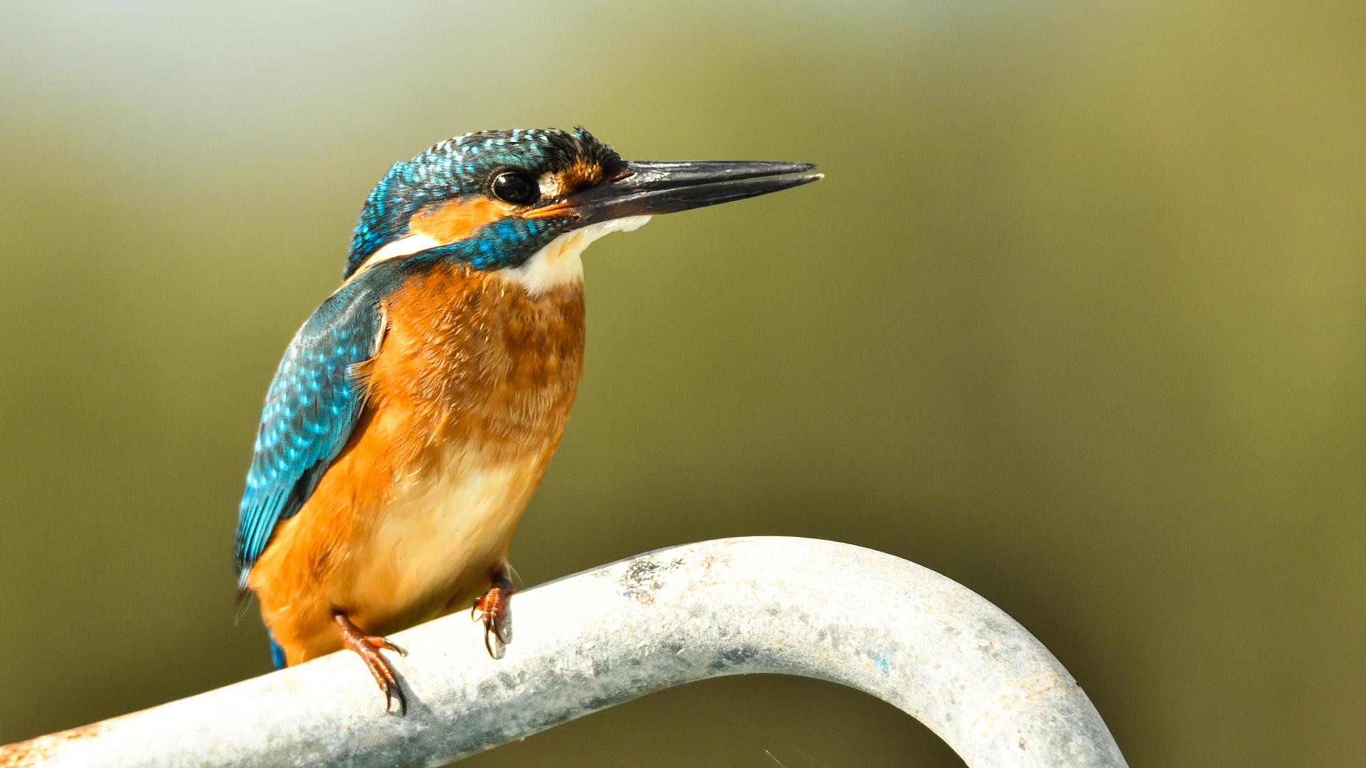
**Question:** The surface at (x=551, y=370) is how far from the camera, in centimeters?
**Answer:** Approximately 20.0 cm

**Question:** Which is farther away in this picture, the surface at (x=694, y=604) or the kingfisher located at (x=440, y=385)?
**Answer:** The kingfisher located at (x=440, y=385)

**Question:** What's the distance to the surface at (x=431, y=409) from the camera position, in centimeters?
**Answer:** Approximately 18.9 cm

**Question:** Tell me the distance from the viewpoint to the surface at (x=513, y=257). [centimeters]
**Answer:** Approximately 19.4 cm

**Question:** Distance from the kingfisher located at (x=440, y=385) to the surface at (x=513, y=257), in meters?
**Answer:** Approximately 0.024 m

